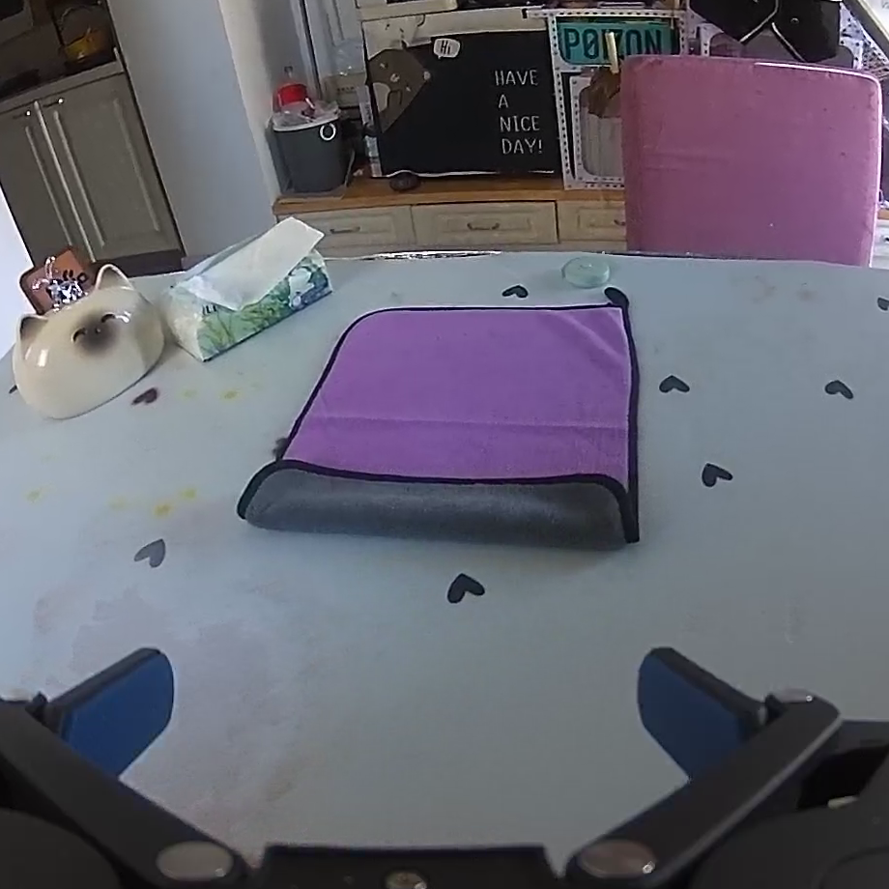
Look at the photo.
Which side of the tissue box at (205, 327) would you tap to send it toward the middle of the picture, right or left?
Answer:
Left
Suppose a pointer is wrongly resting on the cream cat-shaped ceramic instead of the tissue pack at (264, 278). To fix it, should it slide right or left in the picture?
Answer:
Right
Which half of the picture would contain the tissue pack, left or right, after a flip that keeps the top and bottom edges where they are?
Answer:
Right
